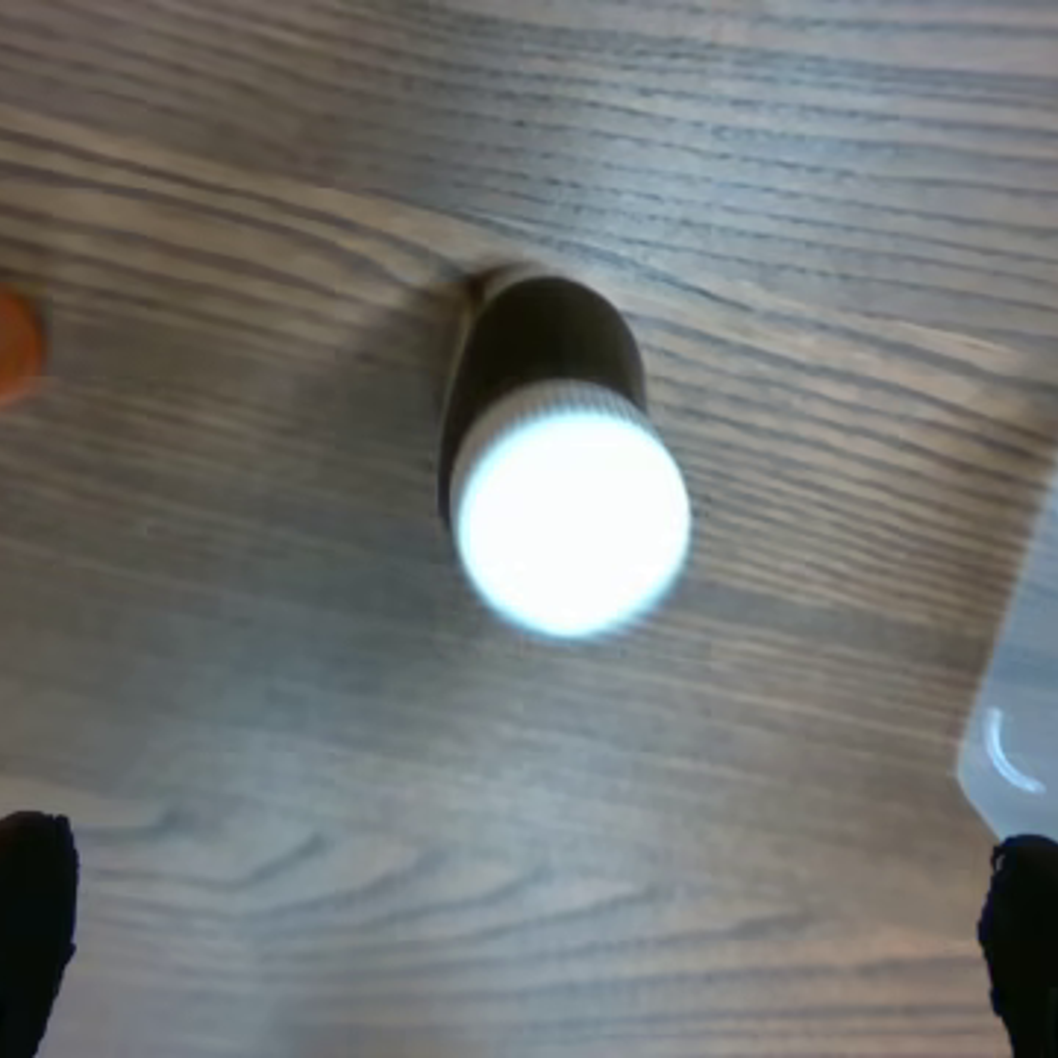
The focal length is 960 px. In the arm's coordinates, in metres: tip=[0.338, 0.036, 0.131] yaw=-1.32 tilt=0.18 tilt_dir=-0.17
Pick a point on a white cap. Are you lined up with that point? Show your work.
White cap: pixel (571, 518)
Where the gripper would land: (482, 502)
Offset right in the picture ≈ 0.008 m
Offset up in the picture ≈ 0.027 m
Picture right, in the arm's axes = (cos(yaw), sin(yaw)) = (cos(-1.32), sin(-1.32)) = (0.248, -0.969)
Picture up, in the arm's axes = (-sin(yaw), cos(yaw)) = (0.969, 0.248)
Move = offset right × picture right + offset up × picture up = 0.008 × (0.248, -0.969) + 0.027 × (0.969, 0.248) = (0.028, -0.001) m
Target = tip + move = (0.338, 0.036) + (0.028, -0.001) = (0.366, 0.035) m
Distance to move = √(0.028² + (-0.001)²) = 0.028 m
Lined up (within 0.02 m)? 0.028 ≥ 0.02, so no
